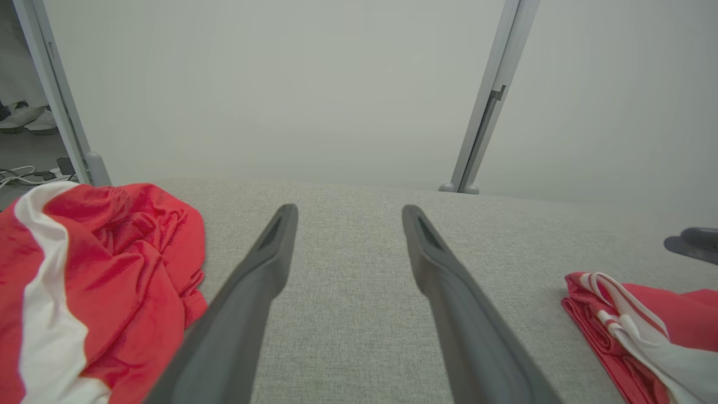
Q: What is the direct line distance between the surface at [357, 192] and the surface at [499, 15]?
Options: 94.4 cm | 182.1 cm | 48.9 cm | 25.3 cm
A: 48.9 cm
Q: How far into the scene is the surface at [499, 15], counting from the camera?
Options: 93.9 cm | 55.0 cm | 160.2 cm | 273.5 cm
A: 55.0 cm
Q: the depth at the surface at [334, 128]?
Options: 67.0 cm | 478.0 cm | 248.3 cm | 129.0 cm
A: 67.0 cm
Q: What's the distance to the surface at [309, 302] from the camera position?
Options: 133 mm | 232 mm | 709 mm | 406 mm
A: 232 mm
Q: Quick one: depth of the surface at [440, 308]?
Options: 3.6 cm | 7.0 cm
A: 7.0 cm
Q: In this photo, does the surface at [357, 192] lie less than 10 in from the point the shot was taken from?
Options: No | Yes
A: No
